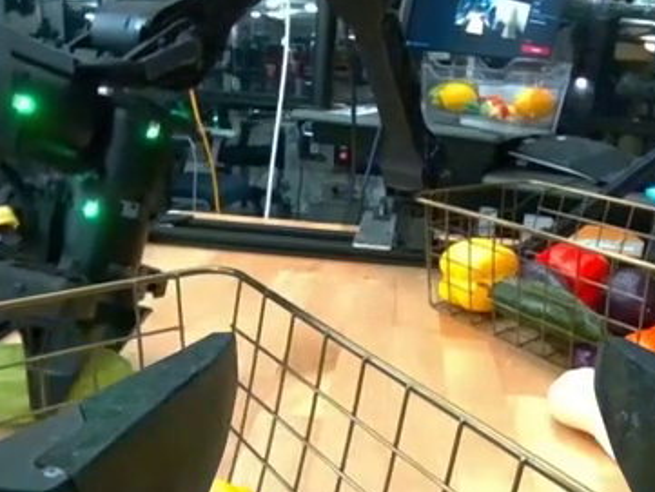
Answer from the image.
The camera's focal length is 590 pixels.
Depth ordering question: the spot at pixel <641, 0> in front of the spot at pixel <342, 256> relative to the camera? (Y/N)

N

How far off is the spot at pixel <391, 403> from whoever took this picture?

The depth is 46.3 cm.

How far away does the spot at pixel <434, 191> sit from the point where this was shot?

Its depth is about 69.8 cm.

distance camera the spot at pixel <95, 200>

I'd estimate 37.5 cm.

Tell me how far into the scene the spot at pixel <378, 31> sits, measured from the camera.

Its depth is about 57.7 cm.

